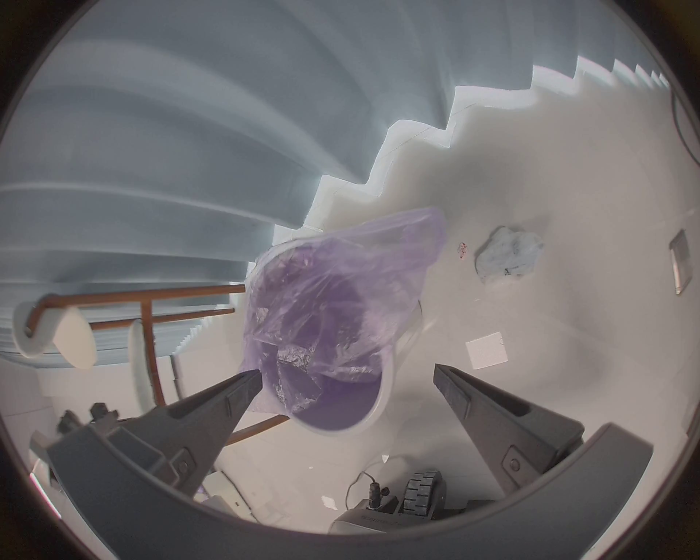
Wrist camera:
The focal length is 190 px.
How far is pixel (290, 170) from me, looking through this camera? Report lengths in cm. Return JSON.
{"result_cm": 39.0}
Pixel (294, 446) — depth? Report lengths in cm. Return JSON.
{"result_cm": 49.6}
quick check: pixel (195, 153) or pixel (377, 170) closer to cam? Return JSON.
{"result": "pixel (195, 153)"}
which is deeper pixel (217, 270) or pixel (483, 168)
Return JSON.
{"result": "pixel (217, 270)"}
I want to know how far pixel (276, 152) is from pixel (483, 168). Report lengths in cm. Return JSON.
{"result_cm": 42.1}
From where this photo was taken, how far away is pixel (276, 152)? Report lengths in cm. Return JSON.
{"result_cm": 34.3}
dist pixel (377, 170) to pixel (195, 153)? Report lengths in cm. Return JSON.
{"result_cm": 39.0}
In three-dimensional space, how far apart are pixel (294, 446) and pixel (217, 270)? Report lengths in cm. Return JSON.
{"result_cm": 62.4}
